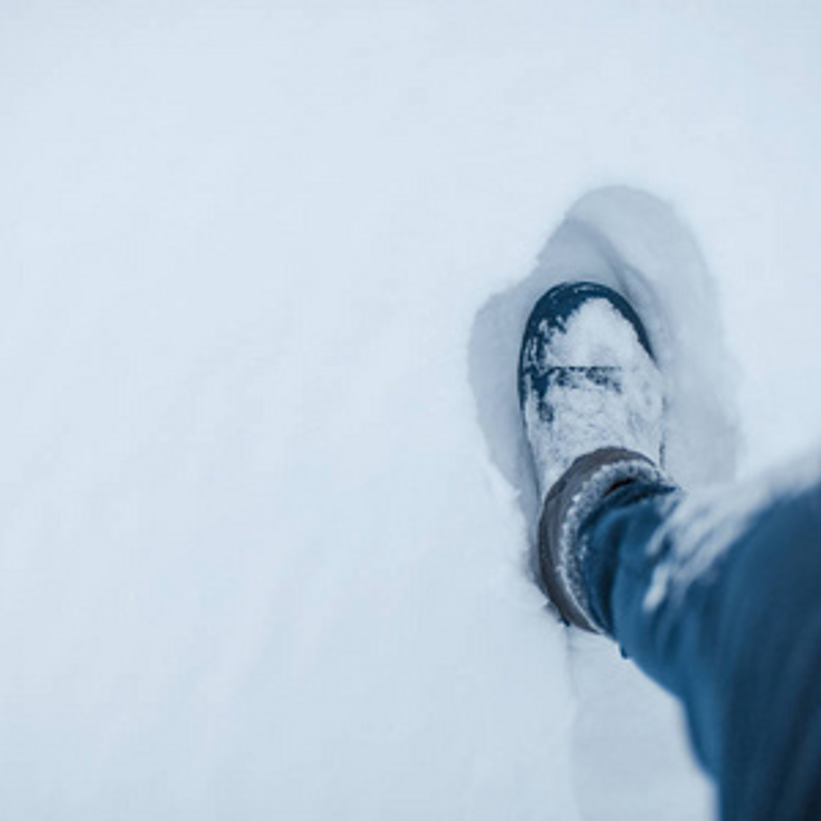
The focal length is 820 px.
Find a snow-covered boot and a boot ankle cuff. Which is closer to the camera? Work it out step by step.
Snow-covered boot: pixel (587, 425), depth ≈ 67.0 cm
Boot ankle cuff: pixel (570, 521), depth ≈ 53.4 cm
Compare the depths: 53.4 < 67.0
Closer to the camera: boot ankle cuff
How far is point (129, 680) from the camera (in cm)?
60.8
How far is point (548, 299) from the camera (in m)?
0.692
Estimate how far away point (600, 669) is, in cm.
63.9
